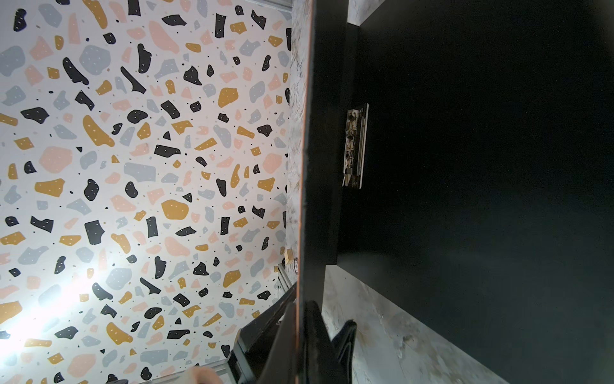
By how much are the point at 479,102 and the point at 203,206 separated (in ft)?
2.045

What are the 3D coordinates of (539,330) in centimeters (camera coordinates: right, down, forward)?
(14.5, 8.0, 13.1)

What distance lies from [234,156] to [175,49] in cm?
27.7

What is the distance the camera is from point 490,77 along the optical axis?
0.481 feet

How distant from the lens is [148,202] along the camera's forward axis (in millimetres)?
568

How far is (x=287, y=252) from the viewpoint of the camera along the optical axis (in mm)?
615

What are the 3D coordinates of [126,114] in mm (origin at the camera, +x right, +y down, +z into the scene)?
(-427, -173, 523)

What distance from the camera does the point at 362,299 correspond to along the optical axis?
294 millimetres

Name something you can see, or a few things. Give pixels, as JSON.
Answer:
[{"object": "metal clip", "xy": [355, 146]}]

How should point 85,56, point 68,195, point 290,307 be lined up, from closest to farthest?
point 290,307 < point 85,56 < point 68,195

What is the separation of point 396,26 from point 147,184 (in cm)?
62.2

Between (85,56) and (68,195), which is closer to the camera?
(85,56)

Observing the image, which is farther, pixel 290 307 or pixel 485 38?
pixel 485 38

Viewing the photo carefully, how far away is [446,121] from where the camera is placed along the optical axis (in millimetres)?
175

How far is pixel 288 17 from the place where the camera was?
0.604 meters

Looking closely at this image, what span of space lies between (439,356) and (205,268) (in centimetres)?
61.5

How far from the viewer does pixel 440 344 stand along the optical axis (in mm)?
189

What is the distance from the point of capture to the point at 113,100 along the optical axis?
51.0cm
